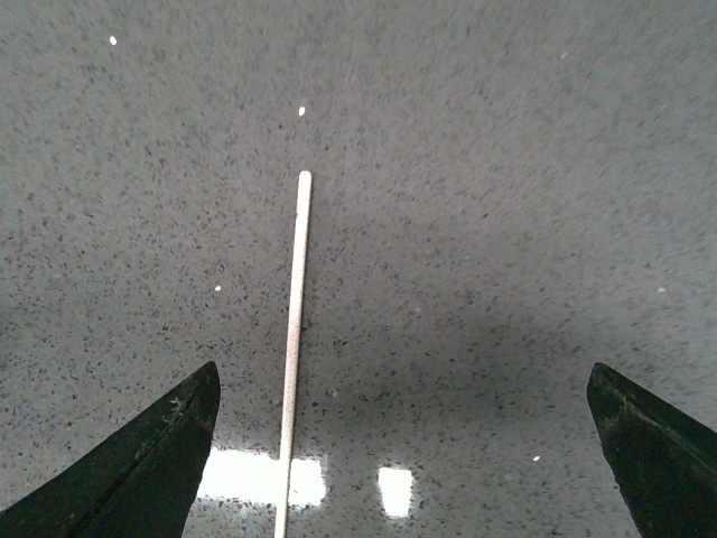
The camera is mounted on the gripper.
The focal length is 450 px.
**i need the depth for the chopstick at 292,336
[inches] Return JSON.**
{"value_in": 9.3}

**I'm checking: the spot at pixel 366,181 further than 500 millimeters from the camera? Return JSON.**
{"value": false}

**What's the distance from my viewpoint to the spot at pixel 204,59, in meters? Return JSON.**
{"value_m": 0.279}

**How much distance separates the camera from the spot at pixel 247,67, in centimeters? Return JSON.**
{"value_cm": 27.9}

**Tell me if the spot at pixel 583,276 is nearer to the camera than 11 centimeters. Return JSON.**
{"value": false}

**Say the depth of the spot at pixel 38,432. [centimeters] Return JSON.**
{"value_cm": 22.7}

